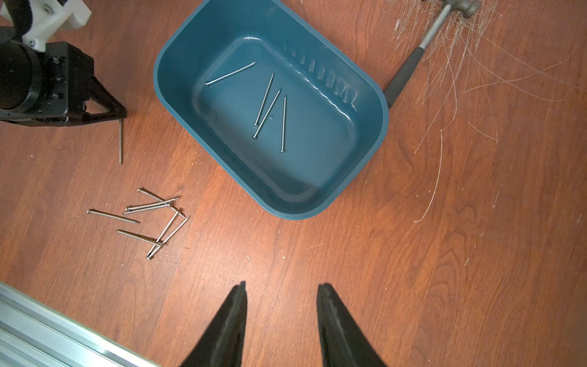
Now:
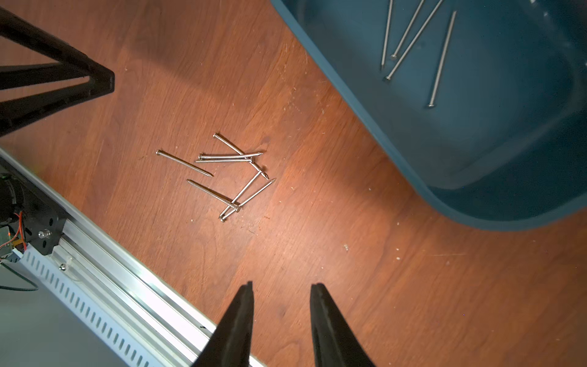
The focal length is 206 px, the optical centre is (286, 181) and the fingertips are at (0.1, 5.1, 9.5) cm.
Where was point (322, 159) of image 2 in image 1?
[222, 195]
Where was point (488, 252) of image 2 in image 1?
[335, 238]
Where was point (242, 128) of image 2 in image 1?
[162, 181]
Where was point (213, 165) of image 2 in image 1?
[140, 213]
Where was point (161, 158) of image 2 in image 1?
[92, 216]
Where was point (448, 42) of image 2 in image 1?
[285, 113]
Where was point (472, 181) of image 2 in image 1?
[314, 194]
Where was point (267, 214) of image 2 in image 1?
[186, 245]
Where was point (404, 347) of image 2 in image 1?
[300, 327]
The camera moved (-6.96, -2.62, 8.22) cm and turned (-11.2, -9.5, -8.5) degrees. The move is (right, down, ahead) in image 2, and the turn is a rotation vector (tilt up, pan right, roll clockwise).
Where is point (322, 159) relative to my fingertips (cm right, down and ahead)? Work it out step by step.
In image 1: (222, 195)
Lens distortion: small
Without the rotation = (222, 195) rotated by (11.2, 9.5, 8.5) degrees = (259, 148)
Parallax in x = 259 - 322 = -63 px
Pixels from centre = 259 - 286 = -27 px
Depth = (focal length × move right - pixels from centre × move ahead) / parallax = (206 × (-6.96) - (-27) × 8.22) / (-63) = (-1433.76 - (-221.94)) / (-63) = -1211.82 / (-63) = 19.2 cm
Right of the camera ≈ 3.3 cm
Down from the camera ≈ -1.9 cm
From the fingertips = (right, down, depth) - fingertips = (3.3, -1.9, 19.2) - (0.1, 5.1, 9.5) = (3.2, -7.0, 9.7) cm
Is that point where the fingertips would close? no
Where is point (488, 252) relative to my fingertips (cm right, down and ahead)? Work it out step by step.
In image 1: (335, 238)
Lens distortion: small
Without the rotation = (335, 238) rotated by (11.2, 9.5, 8.5) degrees = (364, 207)
Parallax in x = 364 - 488 = -124 px
Pixels from centre = 364 - 286 = 78 px
Depth = (focal length × move right - pixels from centre × move ahead) / parallax = (206 × (-6.96) - 78 × 8.22) / (-124) = (-1433.76 - 641.16) / (-124) = -2074.92 / (-124) = 16.7 cm
Right of the camera ≈ 16.4 cm
Down from the camera ≈ 5.4 cm
From the fingertips = (right, down, depth) - fingertips = (16.4, 5.4, 16.7) - (0.1, 5.1, 9.5) = (16.3, 0.3, 7.2) cm
Is that point where the fingertips would close? no
